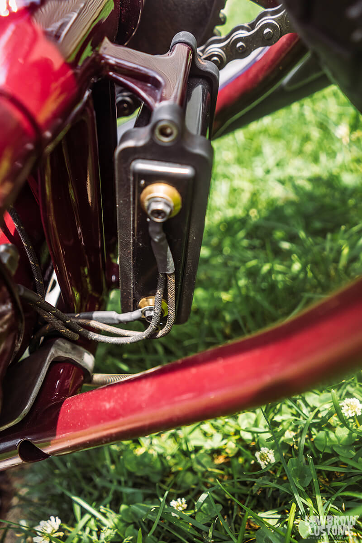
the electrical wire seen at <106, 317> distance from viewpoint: 0.395 metres
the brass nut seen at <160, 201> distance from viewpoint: 0.320 metres
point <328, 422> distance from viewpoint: 0.447 metres
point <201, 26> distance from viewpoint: 0.455 metres
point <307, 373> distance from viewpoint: 0.297 metres
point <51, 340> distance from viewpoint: 0.395 metres
